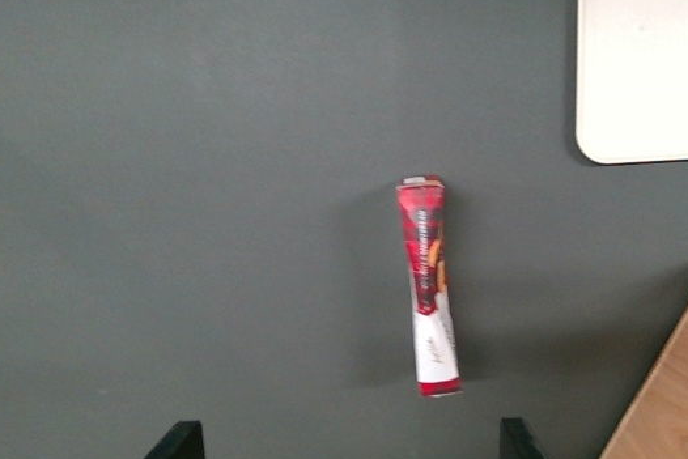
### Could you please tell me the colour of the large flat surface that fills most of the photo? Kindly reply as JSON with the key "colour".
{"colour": "grey"}

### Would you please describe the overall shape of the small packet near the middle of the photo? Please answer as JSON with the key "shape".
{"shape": "long and narrow"}

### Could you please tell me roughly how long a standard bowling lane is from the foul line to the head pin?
About 18 metres (60 feet)

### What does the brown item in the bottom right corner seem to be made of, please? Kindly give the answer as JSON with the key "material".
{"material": "wood or a wood-look material"}

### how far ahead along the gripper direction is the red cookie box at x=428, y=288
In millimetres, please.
309 mm

